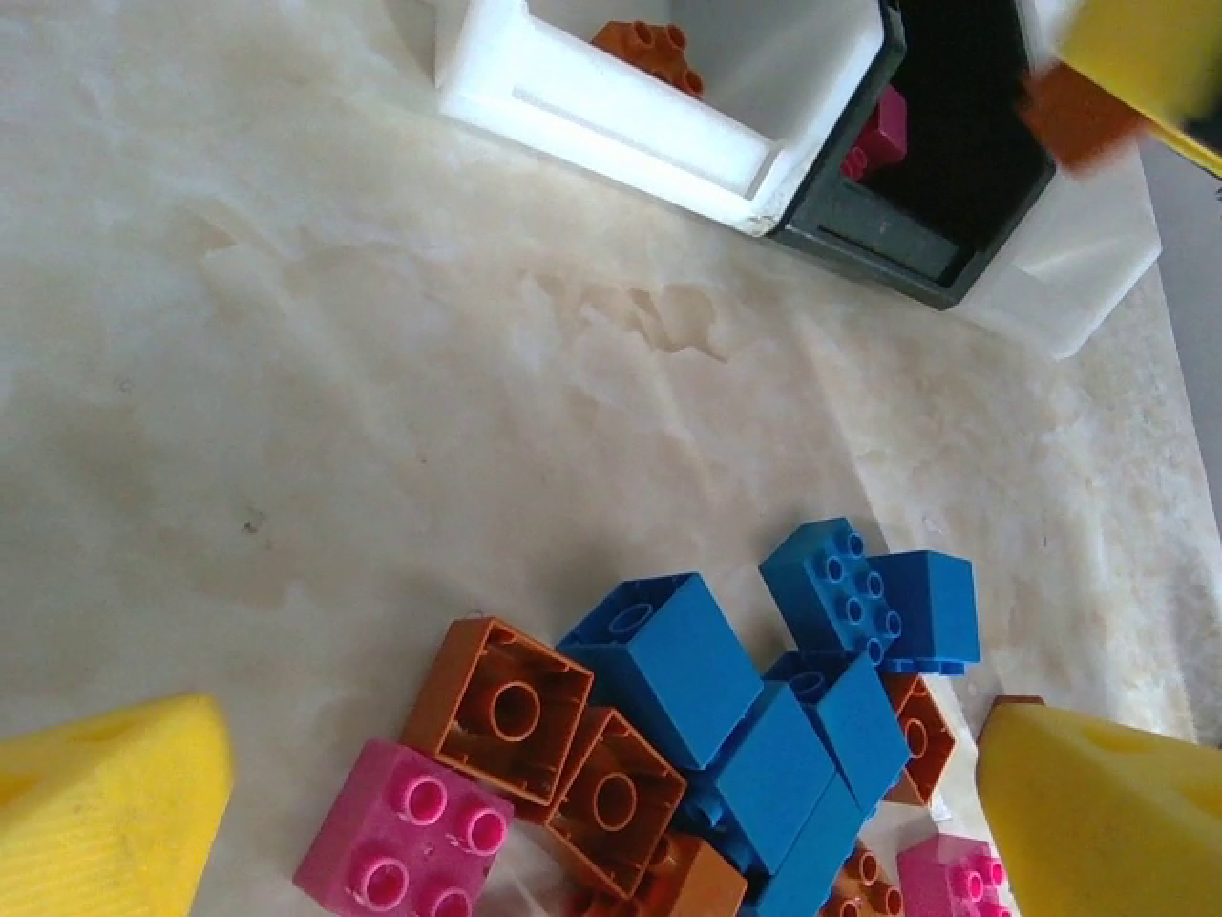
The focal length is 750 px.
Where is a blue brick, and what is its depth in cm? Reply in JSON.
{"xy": [669, 660], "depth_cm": 18.5}
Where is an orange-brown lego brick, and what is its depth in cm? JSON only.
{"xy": [499, 707], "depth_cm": 17.4}
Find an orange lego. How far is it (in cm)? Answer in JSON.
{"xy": [930, 740], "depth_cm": 26.2}
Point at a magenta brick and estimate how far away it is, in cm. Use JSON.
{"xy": [409, 839], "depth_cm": 15.0}
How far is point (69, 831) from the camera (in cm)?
6.8
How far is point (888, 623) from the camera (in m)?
0.264
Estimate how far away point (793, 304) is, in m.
0.304
